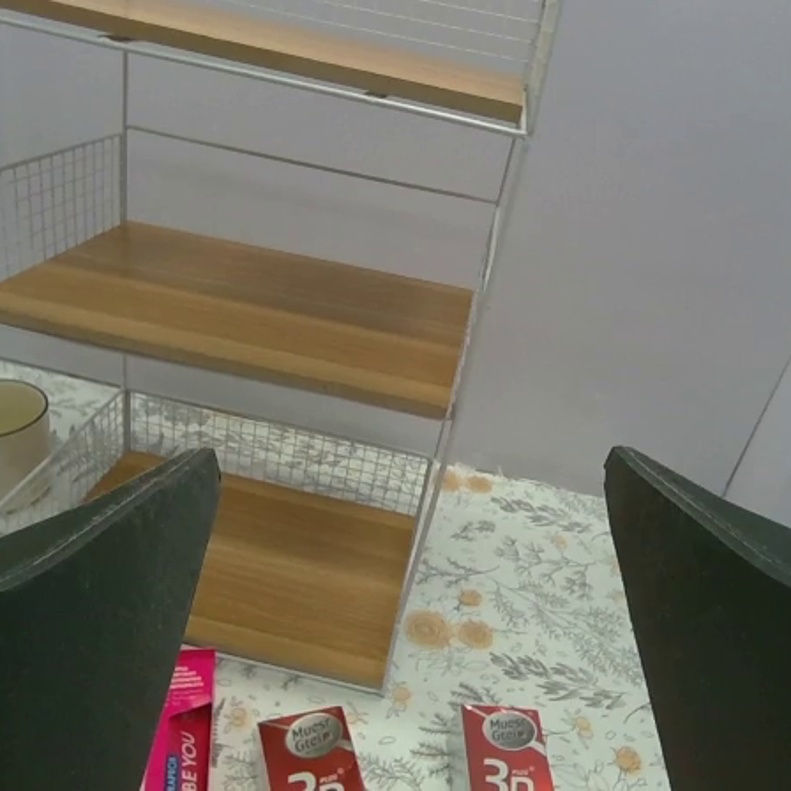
With the gripper as reference, the pink carton at pixel <180, 747> sits to the left.
Straight-line range from the fingertips to the red carton at pixel <306, 747>: 35 centimetres.
